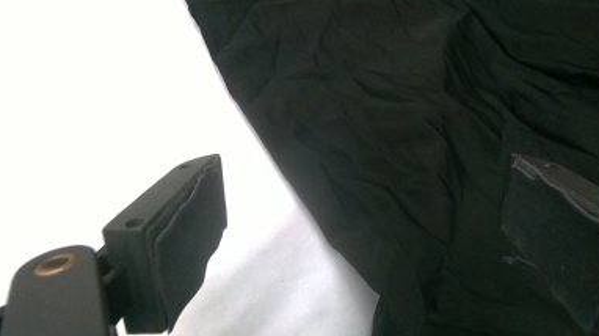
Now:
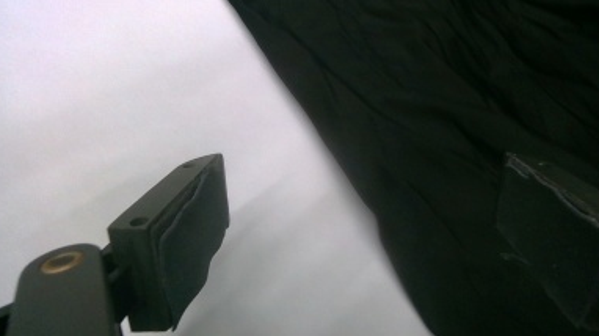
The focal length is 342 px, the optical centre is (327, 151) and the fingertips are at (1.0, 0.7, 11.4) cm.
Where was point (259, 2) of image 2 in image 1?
[263, 96]
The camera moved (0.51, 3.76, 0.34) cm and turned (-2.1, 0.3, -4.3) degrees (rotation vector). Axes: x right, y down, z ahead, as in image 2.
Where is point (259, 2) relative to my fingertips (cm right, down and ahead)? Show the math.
In image 1: (263, 96)
Lens distortion: small
With the camera's turn undone = (263, 96) rotated by (2.1, -0.3, 4.3) degrees = (266, 78)
Shift in y = 78 − 2 = 76 px
Pixels from centre = 78 − 151 = -73 px
Depth = (focal length × move down − pixels from centre × move ahead) / shift = (342 × 3.76 − (-73) × 0.34) / 76 = (1285.92 − (-24.82)) / 76 = 1310.74 / 76 = 17.2 cm
Right of the camera = (x − centre x) × depth / focal length = (259 − 327) × 17.2 / 342 = -3.4 cm
Down from the camera = (y − centre y) × depth / focal length = (2 − 151) × 17.2 / 342 = -7.5 cm
Offset = (right, down, depth) − fingertips = (-3.4, -7.5, 17.2) − (1.0, 0.7, 11.4) = (-4.4, -8.2, 5.8) cm
Between the fingers? no
